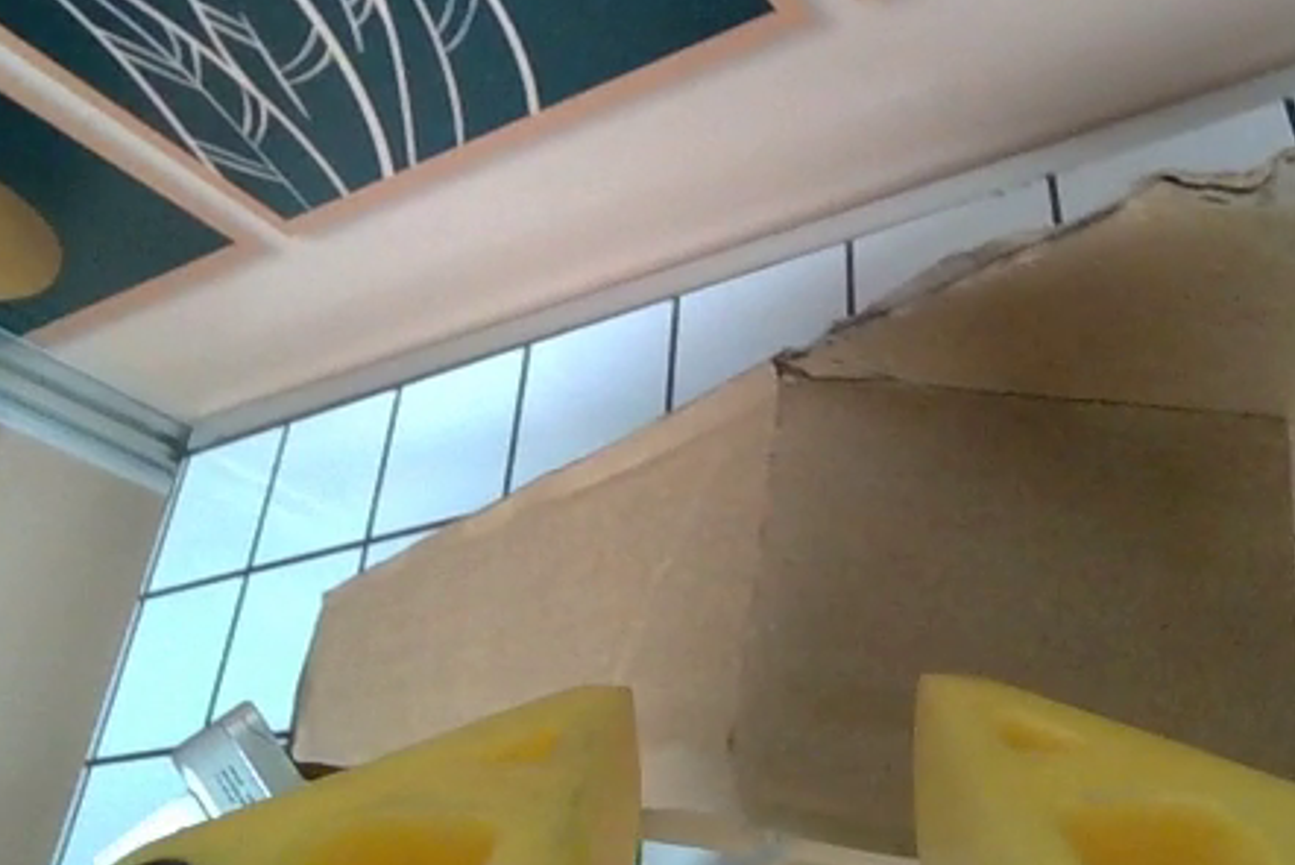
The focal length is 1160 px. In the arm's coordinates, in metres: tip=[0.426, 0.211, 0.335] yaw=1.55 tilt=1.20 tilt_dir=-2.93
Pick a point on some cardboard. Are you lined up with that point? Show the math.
Cardboard: pixel (818, 538)
Spot straight below the gripper: (895, 809)
Error right in the picture ~ -0.003 m
Error up in the picture ~ 0.026 m
Picture right, in the arm's axes = (cos(yaw), sin(yaw)) = (cos(1.55), sin(1.55)) = (0.021, 1.000)
Picture up, in the arm's axes = (-sin(yaw), cos(yaw)) = (-1.000, 0.021)
Move = error right * picture right + error up * picture up = -0.003 * (0.021, 1.000) + 0.026 * (-1.000, 0.021) = (-0.026, -0.002) m
Goal = tip + move = (0.426, 0.211) + (-0.026, -0.002) = (0.400, 0.209) m
Length of the move = sqrt((-0.026)**2 + (-0.002)**2) = 0.026 m
Lined up (within 0.02 m)? 0.026 >= 0.02, so no
